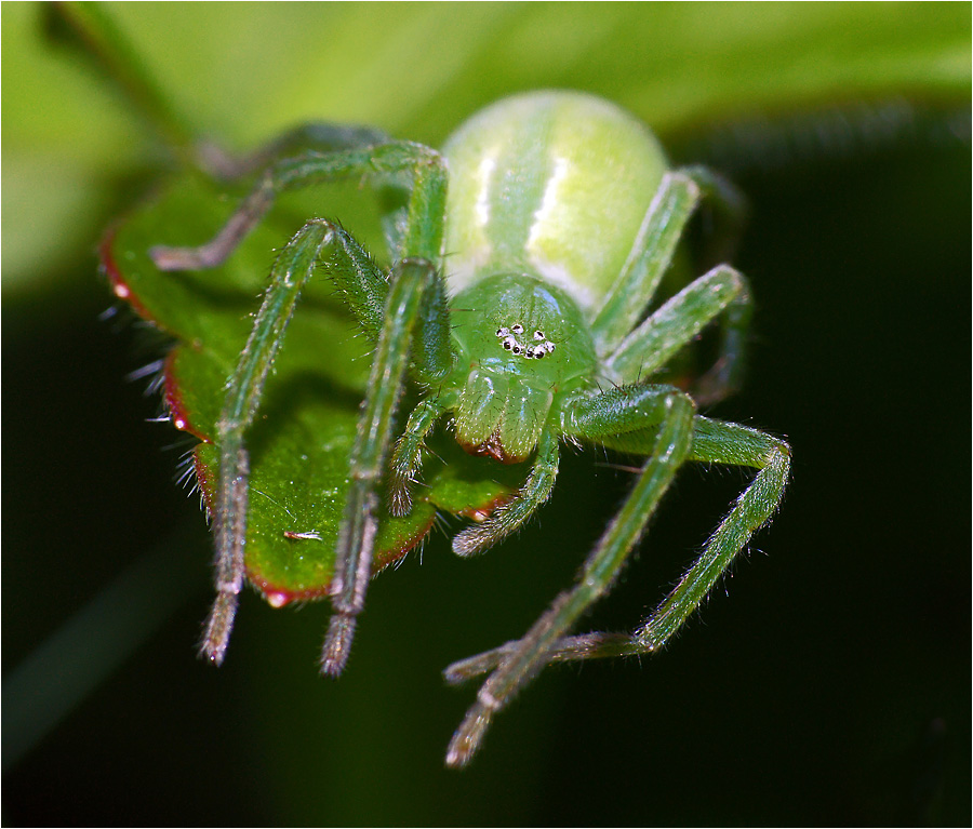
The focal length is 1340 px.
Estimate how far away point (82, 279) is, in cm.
4.4
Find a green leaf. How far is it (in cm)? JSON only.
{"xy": [290, 398], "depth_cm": 3.4}
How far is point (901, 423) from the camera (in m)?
0.044
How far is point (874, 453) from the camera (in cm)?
4.4
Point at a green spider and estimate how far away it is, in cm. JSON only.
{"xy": [508, 351], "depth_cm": 3.5}
